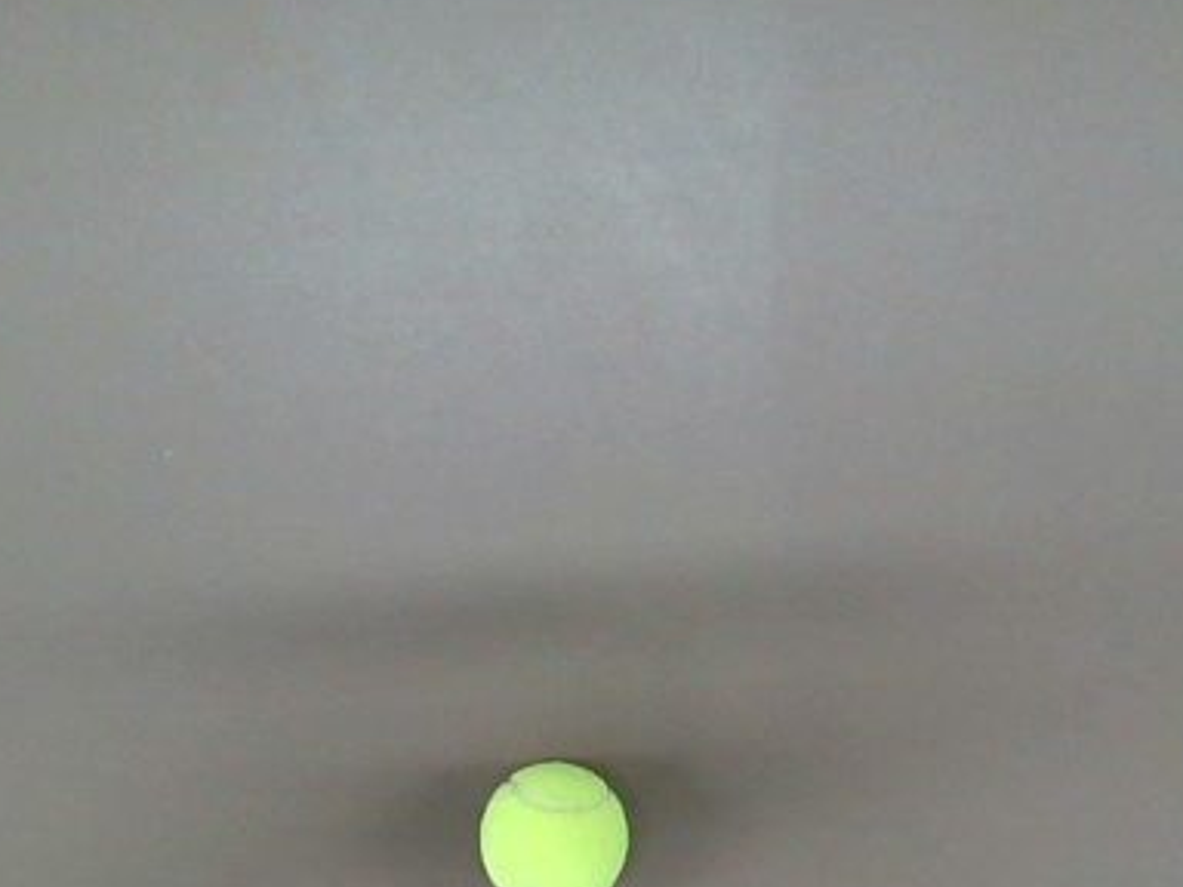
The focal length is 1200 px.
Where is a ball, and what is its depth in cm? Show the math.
Position in the image: (556, 839)
Edges: (479, 839), (630, 839)
Apparent size = 630 - 479 = 151 px
Real size ≈ 6.2 cm
Distance from the camera = focal length × real size / apparent size = 1200 × 6.2 / 151 = 49.3 cm
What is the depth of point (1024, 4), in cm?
46.8
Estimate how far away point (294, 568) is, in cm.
51.5
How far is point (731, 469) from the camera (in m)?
0.51
